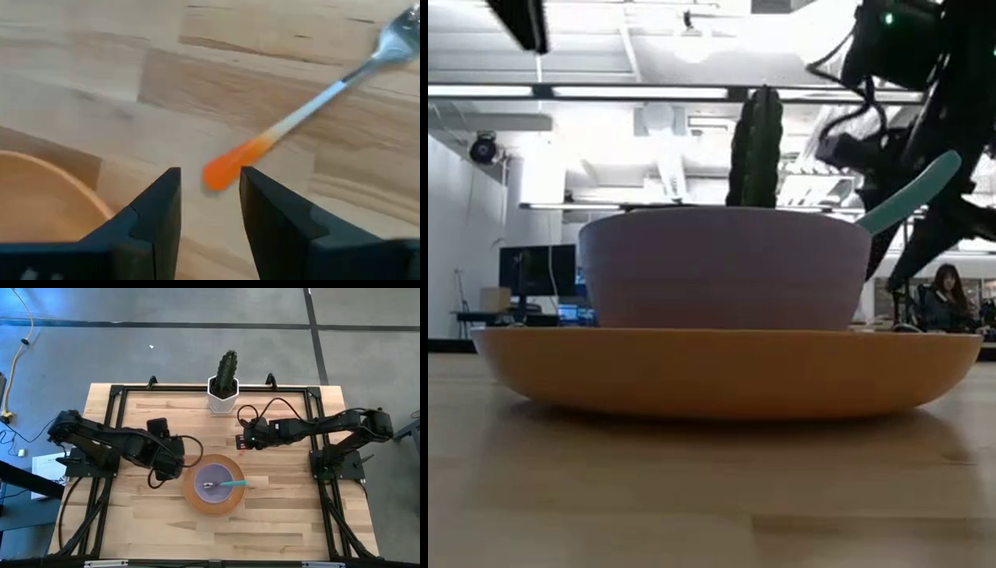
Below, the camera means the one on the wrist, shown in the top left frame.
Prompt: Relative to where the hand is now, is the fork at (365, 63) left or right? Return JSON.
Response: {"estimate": "right"}

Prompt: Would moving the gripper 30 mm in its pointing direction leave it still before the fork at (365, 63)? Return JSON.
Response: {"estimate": true}

